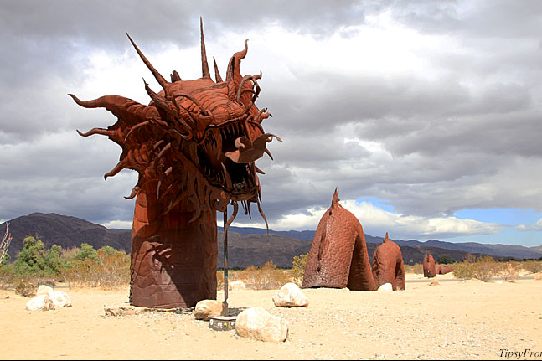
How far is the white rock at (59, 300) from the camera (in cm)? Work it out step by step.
Opposite edges: (50, 298), (70, 298)
Real span ≈ 34.3 cm
Span in the image = 70 - 50 = 20 px
Focal length ≈ 450 px
Depth = focal length × real span / span in the image = 450 × 34.3 / 20 = 771.7 cm
